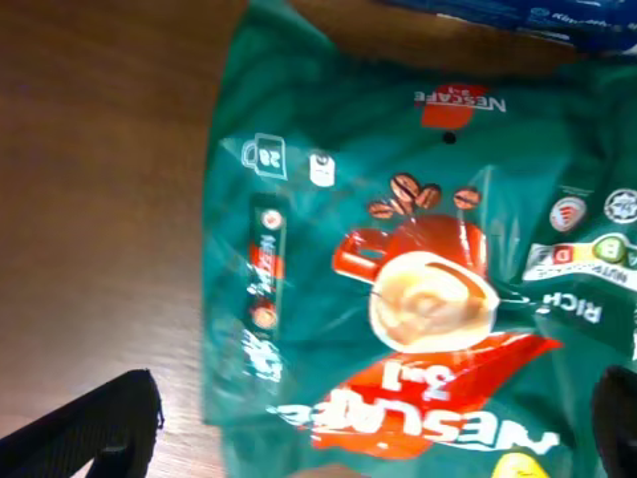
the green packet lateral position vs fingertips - 0.9 in right
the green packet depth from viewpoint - 6.8 in
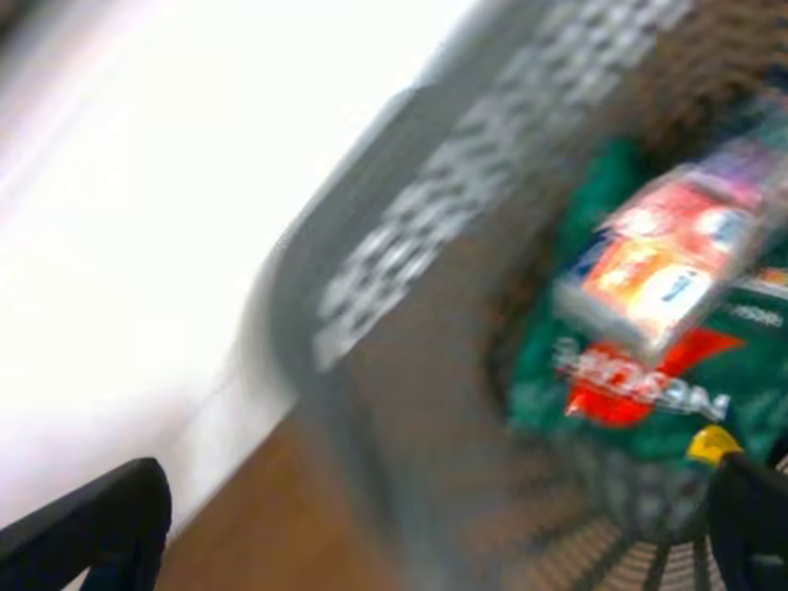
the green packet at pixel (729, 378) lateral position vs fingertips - 7.8 in right
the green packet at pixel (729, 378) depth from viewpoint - 14.6 in
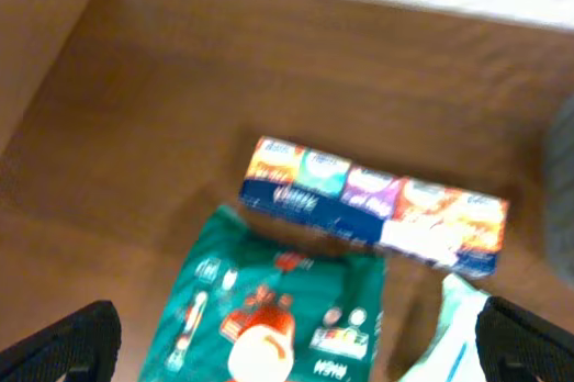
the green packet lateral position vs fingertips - 1.2 in left
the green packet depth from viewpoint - 12.6 in
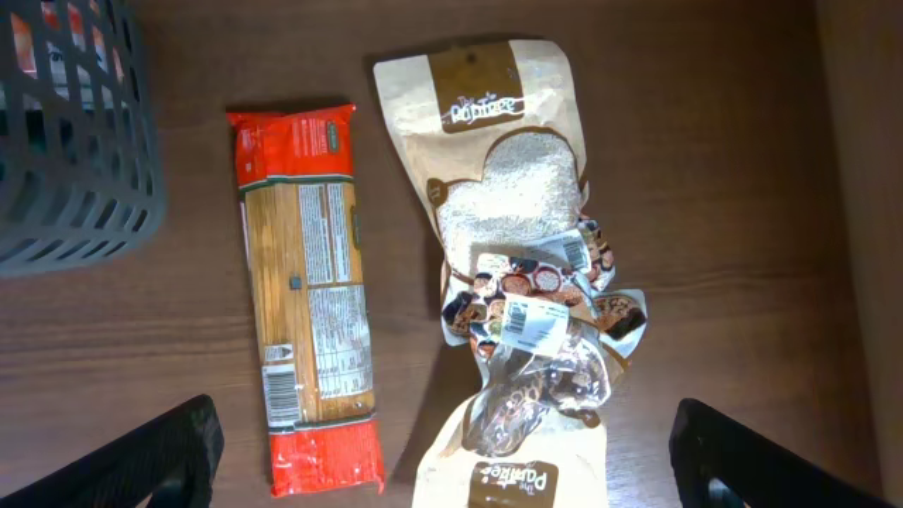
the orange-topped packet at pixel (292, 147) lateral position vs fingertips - 4.6 in left
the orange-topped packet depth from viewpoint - 13.4 in
